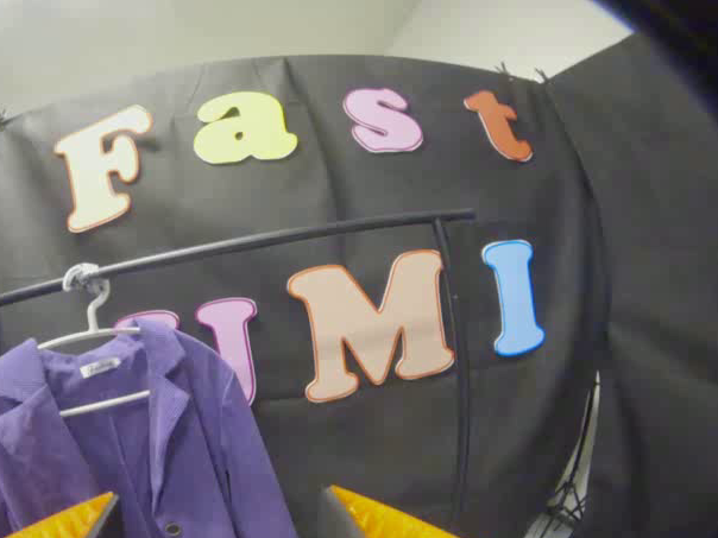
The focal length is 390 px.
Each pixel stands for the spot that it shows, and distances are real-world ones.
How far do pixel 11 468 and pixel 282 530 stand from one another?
463 millimetres

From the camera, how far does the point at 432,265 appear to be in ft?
2.683

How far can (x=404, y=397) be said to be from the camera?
2.545ft

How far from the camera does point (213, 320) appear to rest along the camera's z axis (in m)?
0.710

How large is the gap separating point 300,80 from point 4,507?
44.54 inches

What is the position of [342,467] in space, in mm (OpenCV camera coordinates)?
(-5, 475, 721)

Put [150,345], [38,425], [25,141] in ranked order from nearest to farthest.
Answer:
[38,425], [150,345], [25,141]

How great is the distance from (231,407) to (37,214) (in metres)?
0.714

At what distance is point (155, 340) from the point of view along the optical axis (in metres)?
0.396

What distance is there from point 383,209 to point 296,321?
1.121 ft

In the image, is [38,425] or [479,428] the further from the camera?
[479,428]

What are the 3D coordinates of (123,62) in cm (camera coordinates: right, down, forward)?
(-60.4, -78.2, 84.9)

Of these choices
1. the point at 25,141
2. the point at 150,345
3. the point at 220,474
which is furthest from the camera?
the point at 25,141

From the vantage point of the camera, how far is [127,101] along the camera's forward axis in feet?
2.585

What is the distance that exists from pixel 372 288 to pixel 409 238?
0.155m

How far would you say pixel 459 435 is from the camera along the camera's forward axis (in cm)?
47.3

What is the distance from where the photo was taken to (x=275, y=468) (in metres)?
0.688

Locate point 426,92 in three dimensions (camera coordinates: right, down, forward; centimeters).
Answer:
(24.0, -56.3, 95.9)

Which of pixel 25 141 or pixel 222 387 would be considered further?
pixel 25 141

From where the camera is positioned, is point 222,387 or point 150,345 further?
point 222,387

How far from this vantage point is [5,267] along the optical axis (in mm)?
576

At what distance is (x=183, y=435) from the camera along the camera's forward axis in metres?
0.385

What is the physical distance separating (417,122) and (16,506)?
44.33 inches
